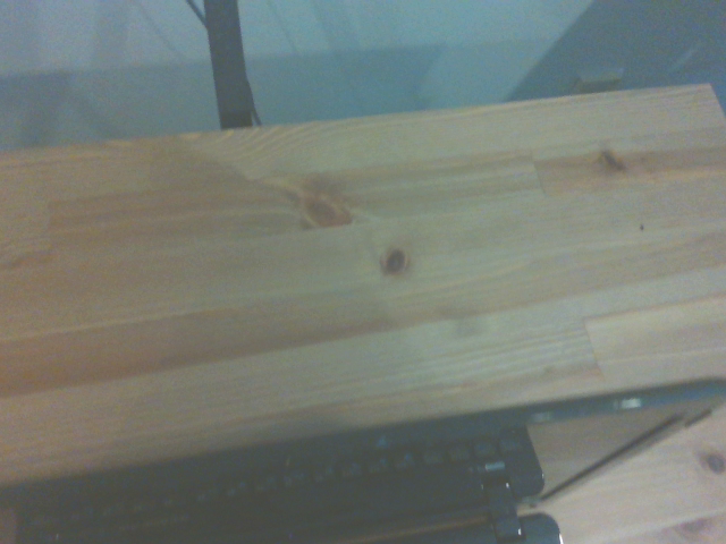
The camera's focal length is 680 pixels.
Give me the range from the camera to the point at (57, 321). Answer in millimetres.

~435 millimetres

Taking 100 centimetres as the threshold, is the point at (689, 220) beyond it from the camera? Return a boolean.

false

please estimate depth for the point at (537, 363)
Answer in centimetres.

~47 centimetres

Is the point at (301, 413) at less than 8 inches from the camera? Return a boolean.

false

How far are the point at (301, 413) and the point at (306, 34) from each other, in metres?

~0.67 metres

